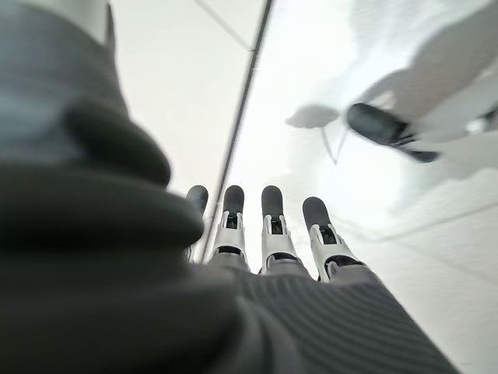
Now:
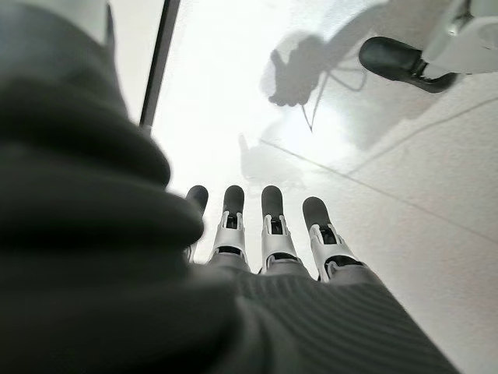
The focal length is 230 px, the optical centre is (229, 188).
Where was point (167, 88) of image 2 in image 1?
[237, 160]
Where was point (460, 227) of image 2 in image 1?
out of view
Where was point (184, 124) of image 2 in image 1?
[252, 193]
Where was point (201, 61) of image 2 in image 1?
[272, 134]
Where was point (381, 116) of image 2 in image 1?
[496, 194]
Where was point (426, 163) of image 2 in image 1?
out of view
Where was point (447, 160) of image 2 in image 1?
out of view
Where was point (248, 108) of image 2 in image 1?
[324, 179]
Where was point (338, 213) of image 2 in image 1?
[444, 305]
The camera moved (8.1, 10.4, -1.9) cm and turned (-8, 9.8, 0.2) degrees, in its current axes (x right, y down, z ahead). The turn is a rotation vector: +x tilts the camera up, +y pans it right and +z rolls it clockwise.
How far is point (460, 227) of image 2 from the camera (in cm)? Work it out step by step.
Match in image 1: out of view, so can't triangulate
Depth by eye ≈ 50.4 cm
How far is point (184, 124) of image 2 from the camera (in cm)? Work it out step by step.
Match in image 1: (252, 193)
Lens distortion: small
Without the rotation = (252, 193) rotated by (8, -9.8, -0.2) degrees = (212, 161)
Disparity in y = 161 - 124 = 37 px
Pixels from centre = 161 - 188 = -27 px
Depth = (focal length · move down - pixels from centre · move ahead) / disparity = (230 · 10.4 - (-27) · (-1.9)) / 37 = (2392 - 51.3) / 37 = 2340.7 / 37 = 63.3 cm
